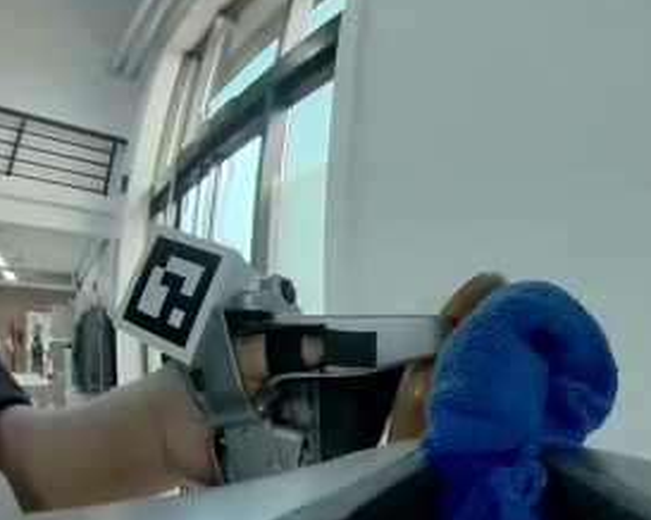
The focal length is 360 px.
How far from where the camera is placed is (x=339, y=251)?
969mm

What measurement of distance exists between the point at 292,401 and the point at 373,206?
2.408 feet

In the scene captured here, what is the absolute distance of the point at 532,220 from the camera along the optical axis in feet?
1.875

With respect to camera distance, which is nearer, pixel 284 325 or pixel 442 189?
pixel 284 325

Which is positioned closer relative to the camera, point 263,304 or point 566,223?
point 263,304

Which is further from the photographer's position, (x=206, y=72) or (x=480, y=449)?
(x=206, y=72)

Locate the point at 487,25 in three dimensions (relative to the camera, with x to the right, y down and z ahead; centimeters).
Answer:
(32.7, -56.2, 70.0)

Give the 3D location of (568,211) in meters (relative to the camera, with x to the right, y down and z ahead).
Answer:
(0.408, -0.091, 0.518)

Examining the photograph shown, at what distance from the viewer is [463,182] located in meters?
0.702

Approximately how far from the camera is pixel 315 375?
0.209m

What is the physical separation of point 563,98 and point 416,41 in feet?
1.573

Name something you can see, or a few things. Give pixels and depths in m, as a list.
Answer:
- cloth (516, 385): 0.081 m

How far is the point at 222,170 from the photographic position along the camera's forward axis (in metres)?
2.583

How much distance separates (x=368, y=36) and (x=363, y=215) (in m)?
0.579

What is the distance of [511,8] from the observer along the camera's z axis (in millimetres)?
653

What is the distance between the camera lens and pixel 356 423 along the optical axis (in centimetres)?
22.1

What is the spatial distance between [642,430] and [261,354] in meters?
0.579

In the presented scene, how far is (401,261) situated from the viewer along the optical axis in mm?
815
